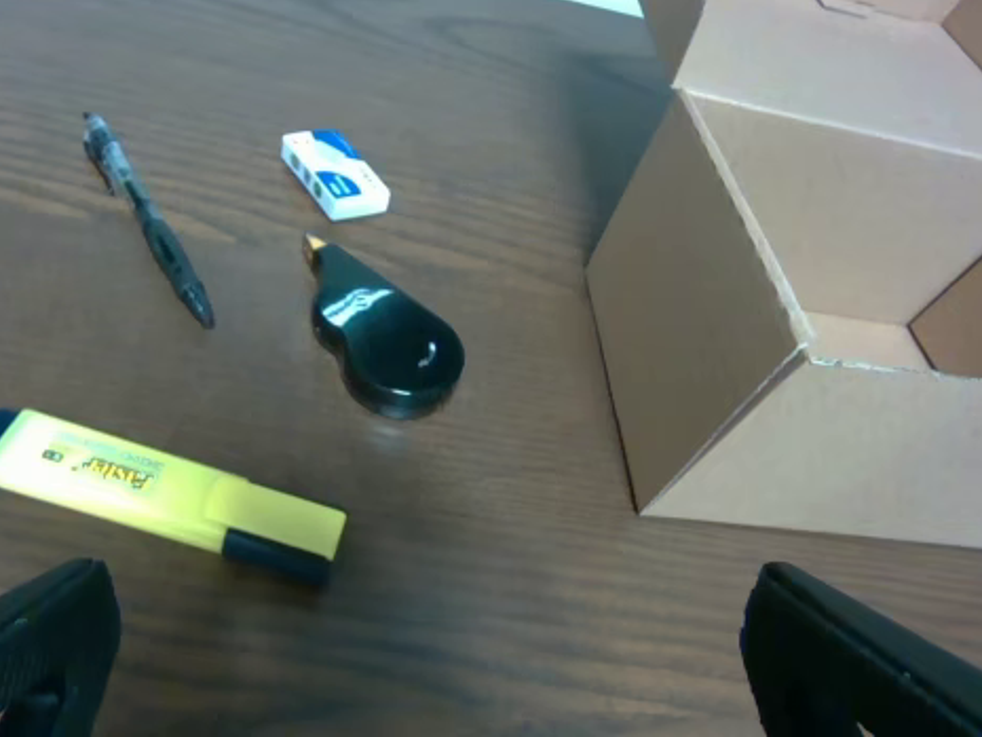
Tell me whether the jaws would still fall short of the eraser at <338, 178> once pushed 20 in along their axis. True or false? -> False.
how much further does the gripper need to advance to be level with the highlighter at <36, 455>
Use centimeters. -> 10.1
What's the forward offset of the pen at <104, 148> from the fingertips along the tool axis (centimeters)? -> 24.6
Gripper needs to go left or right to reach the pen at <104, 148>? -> left
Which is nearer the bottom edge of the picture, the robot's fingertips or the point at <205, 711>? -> The point at <205, 711>.
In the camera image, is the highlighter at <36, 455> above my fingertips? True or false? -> True.
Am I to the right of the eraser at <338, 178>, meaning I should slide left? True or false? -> True.
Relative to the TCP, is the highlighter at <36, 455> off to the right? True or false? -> False.
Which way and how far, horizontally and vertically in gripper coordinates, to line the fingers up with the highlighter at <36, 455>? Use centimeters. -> left by 11.7, then down by 4.5
